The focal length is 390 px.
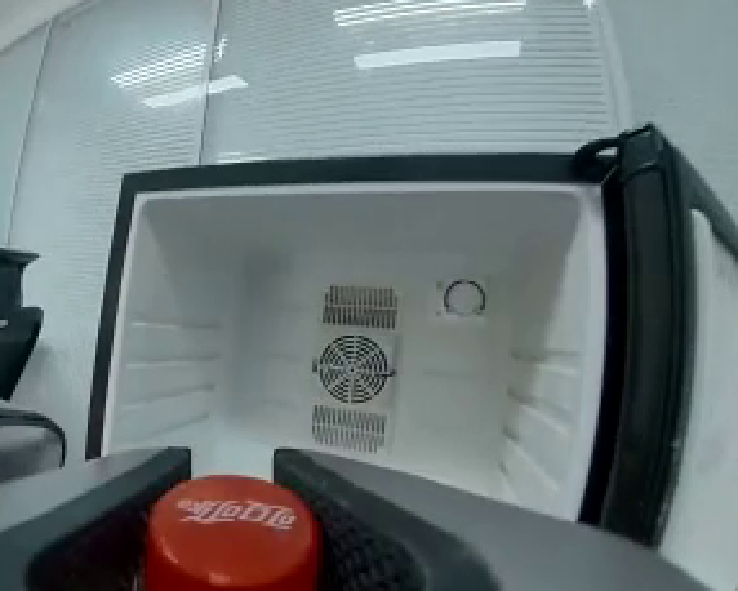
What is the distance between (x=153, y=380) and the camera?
35.0cm

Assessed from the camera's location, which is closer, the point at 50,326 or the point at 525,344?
the point at 525,344

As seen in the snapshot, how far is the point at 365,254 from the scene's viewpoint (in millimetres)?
483

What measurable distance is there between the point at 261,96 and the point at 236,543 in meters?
1.141

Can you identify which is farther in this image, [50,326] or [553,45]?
[50,326]

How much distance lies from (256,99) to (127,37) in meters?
0.748

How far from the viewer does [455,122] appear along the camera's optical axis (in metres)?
0.895

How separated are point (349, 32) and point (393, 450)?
1007mm

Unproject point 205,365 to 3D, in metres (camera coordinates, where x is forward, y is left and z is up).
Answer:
(0.447, 0.195, -0.090)

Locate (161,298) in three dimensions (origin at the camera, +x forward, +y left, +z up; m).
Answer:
(0.348, 0.202, -0.005)

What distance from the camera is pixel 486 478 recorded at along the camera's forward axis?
0.453 meters

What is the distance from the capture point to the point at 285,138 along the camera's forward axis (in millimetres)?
983

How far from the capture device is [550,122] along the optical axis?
85.0 centimetres

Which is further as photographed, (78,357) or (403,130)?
(78,357)

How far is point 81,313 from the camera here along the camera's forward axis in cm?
114.0

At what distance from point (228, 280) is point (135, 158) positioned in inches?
37.75

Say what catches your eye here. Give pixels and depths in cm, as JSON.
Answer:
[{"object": "red cap", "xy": [230, 571], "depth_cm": 6.1}, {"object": "small black fridge", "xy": [396, 349], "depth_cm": 48.0}]

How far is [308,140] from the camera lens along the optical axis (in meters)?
0.970
